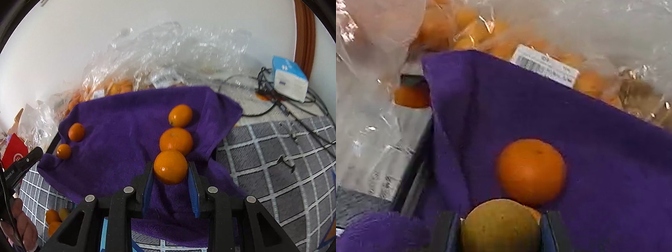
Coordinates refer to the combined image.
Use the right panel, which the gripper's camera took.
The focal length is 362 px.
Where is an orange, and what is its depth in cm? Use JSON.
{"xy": [532, 172], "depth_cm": 20.1}
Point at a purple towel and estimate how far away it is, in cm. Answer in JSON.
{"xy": [628, 192], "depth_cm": 25.8}
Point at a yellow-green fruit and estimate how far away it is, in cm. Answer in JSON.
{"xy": [500, 237], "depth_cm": 10.6}
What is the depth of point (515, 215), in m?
0.111
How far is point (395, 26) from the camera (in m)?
0.235
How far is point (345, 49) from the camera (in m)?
0.209
